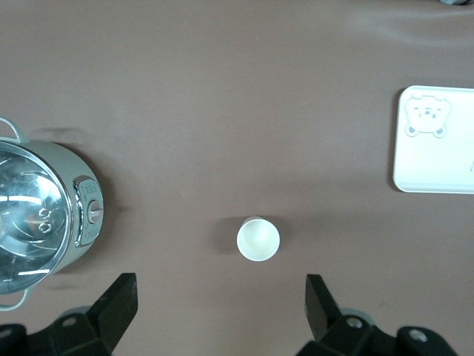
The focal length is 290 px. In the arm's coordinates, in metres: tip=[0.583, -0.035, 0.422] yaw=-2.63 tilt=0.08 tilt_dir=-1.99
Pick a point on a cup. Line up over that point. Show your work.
Cup: at (257, 236)
Where the gripper would land: (221, 203)
Error right in the image: about 0.065 m
Error up in the image: about -0.058 m
Image right, in the arm's axes = (cos(yaw), sin(yaw)) = (cos(-2.63), sin(-2.63)) = (-0.872, -0.490)
Image up, in the arm's axes = (-sin(yaw), cos(yaw)) = (0.490, -0.872)
Move = error right * image right + error up * image up = 0.065 * (-0.872, -0.490) + (-0.058) * (0.490, -0.872) = (-0.085, 0.019) m
Target = tip + move = (0.583, -0.035) + (-0.085, 0.019) = (0.498, -0.016) m
Distance to move = sqrt((-0.085)^2 + 0.019^2) = 0.087 m
Lined up before the move (within 0.02 m)? 0.087 >= 0.02, so no
